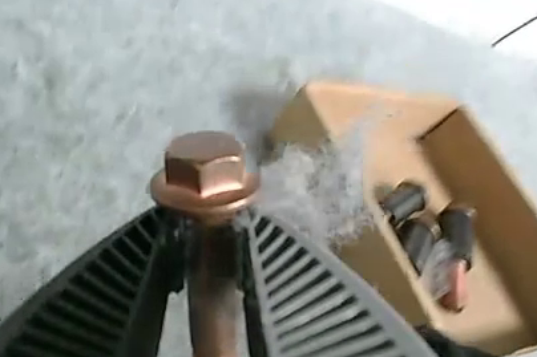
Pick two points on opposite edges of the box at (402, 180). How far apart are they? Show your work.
Actual size ≈ 18.0 cm
Edge pixels: (338, 84), (517, 351)
Size in pixels = √((517 − 338)² + (351 − 84)²) = 321 px
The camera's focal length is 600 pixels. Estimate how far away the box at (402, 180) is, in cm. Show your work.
Distance from the camera = focal length × actual size ÷ size in pixels = 600 × 18.0 ÷ 321 = 33.6 cm
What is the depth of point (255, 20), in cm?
41.7
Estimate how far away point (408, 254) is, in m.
0.311
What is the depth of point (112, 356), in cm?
8.9
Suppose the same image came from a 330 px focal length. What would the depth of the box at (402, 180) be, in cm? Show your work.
Distance from the camera = focal length × actual size ÷ size in pixels = 330 × 18.0 ÷ 321 = 18.5 cm
